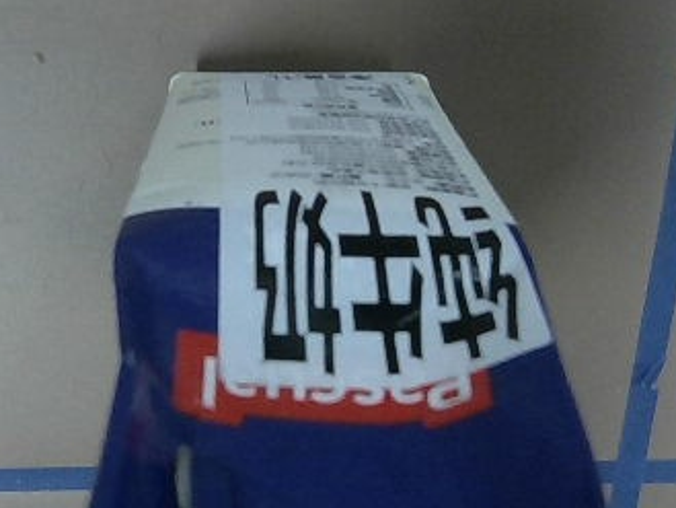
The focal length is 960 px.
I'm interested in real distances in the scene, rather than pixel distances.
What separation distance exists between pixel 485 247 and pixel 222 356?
0.050 meters

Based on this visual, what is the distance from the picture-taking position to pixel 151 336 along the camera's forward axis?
0.143 meters

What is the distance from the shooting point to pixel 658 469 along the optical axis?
342 millimetres

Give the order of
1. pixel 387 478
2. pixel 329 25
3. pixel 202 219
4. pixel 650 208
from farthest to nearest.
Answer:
pixel 650 208, pixel 329 25, pixel 202 219, pixel 387 478

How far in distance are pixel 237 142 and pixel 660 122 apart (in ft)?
0.488

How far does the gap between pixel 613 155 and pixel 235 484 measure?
20.2 centimetres

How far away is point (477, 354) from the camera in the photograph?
144mm

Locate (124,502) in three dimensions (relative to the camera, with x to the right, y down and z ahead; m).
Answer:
(-0.029, 0.033, 0.126)

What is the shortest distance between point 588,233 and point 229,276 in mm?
179

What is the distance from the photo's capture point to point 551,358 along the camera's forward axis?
5.75 inches

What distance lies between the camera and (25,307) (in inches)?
11.92

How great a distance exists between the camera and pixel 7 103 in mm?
275

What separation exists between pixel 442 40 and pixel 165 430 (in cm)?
17.6

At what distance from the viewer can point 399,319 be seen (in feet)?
0.483

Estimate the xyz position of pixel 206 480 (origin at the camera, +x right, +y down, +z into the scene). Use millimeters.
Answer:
(-17, 30, 124)

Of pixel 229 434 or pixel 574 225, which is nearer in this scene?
pixel 229 434

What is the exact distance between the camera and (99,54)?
0.889ft

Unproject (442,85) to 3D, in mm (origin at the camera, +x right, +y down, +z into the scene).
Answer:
(30, -49, 281)

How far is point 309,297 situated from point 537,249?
0.169 metres

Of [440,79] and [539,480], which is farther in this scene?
[440,79]

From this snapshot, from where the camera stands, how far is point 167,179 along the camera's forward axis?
18.0 cm

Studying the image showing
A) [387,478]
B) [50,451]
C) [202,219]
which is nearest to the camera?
[387,478]

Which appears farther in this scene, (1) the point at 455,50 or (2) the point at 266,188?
(1) the point at 455,50
